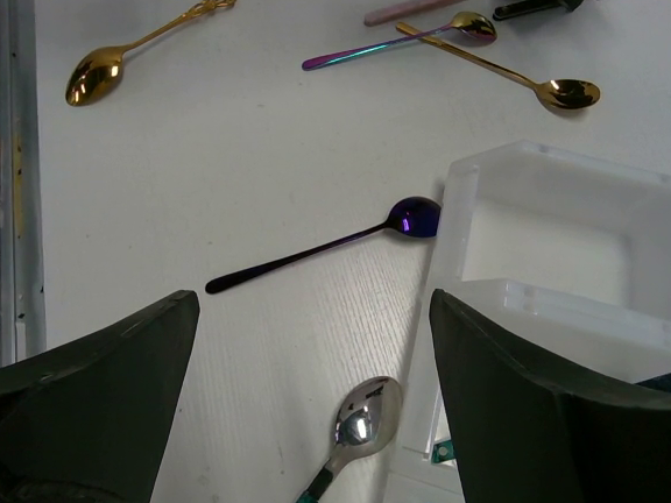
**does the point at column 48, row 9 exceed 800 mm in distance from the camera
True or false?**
False

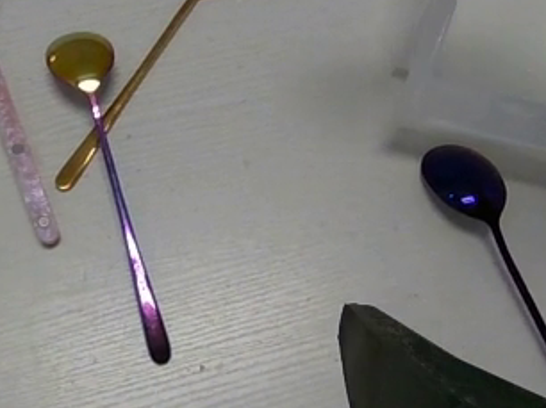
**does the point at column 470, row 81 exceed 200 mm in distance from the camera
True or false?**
True

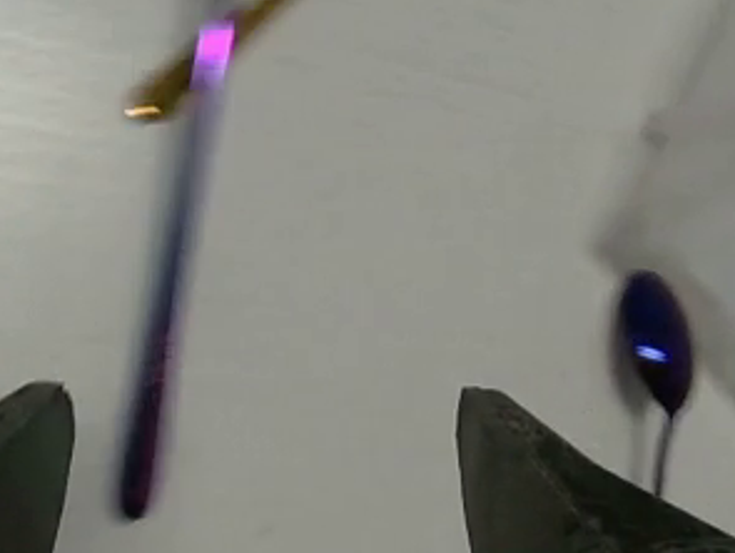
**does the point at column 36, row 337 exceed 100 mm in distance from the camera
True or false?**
True

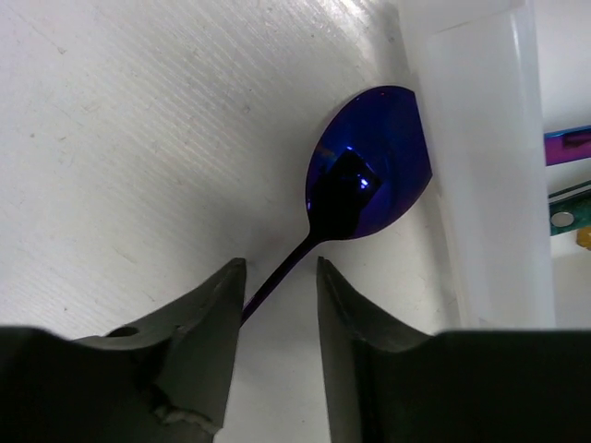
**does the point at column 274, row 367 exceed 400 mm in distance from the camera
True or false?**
False

